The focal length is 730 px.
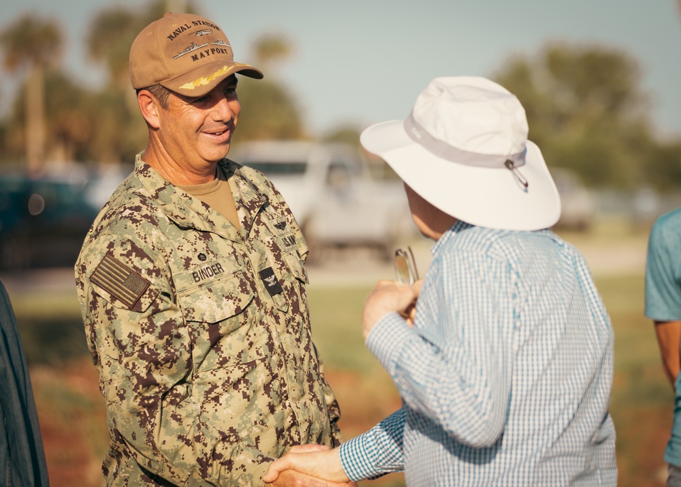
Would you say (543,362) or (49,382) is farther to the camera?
(49,382)

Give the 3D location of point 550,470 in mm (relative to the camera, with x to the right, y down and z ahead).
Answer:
(540, 582, 1886)

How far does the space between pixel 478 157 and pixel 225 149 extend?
1.13m

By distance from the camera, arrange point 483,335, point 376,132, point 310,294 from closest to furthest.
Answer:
point 483,335
point 376,132
point 310,294

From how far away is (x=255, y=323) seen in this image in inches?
102

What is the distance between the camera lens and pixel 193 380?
2.46 meters

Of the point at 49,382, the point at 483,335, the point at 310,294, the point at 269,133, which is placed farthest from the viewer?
the point at 269,133

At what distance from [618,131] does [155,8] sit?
4489cm

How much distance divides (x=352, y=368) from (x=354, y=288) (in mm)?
5623

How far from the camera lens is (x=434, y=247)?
207 centimetres

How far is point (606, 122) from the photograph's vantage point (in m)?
64.1

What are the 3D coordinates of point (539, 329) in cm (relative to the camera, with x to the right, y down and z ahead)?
(50, 22, 184)

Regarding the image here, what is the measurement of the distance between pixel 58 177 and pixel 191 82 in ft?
56.7

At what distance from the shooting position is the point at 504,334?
1.78 m

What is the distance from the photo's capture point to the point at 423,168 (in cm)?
202

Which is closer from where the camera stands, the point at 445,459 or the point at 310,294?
the point at 445,459

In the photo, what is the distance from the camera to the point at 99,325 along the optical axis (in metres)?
2.33

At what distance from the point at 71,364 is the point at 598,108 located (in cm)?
6875

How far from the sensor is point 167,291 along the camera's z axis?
2391mm

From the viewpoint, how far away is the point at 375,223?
17219mm

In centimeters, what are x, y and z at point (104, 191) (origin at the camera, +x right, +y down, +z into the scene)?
(-614, -136, 1911)

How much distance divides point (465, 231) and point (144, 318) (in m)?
1.05

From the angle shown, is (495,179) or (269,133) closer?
(495,179)
